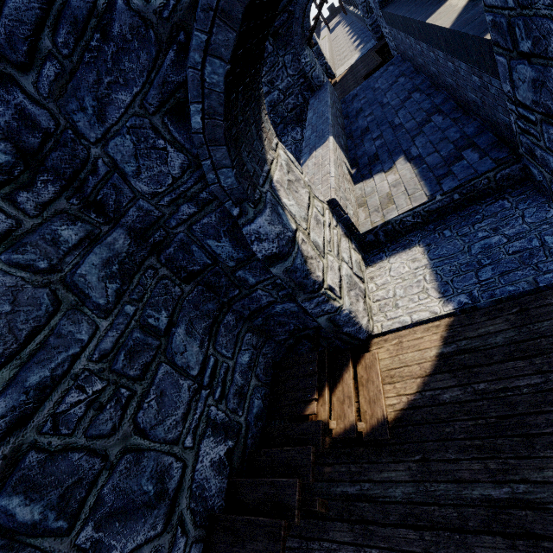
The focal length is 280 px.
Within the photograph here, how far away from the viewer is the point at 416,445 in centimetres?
321

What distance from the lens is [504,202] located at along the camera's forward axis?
14.5ft

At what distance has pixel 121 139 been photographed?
2717 mm

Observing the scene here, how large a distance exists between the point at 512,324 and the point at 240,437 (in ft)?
12.0

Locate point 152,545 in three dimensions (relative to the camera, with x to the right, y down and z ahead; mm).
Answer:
(-1107, 2403, 2469)

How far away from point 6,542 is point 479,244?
19.5 feet

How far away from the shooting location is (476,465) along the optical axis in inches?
110

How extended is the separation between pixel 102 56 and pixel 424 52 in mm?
7958

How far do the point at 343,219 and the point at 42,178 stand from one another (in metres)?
4.48

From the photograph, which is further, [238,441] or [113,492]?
[238,441]

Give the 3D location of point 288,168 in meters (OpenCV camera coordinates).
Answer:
(0.18, -1.65, 4.23)

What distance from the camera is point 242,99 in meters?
2.91

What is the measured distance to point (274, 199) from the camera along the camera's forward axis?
11.2 ft

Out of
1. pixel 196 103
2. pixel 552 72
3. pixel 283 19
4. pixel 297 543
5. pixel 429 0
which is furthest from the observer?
pixel 283 19

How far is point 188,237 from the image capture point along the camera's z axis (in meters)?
3.51

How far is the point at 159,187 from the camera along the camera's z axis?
305 centimetres

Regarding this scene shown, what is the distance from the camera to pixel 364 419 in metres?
3.64

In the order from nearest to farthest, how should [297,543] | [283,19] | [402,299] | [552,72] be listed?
1. [552,72]
2. [297,543]
3. [402,299]
4. [283,19]

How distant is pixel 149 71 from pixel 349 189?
4875 millimetres

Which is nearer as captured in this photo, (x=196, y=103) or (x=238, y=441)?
(x=196, y=103)

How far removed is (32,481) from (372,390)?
3.60m

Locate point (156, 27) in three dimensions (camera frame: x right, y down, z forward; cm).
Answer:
(-90, -187, 207)

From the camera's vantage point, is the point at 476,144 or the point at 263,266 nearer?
the point at 263,266
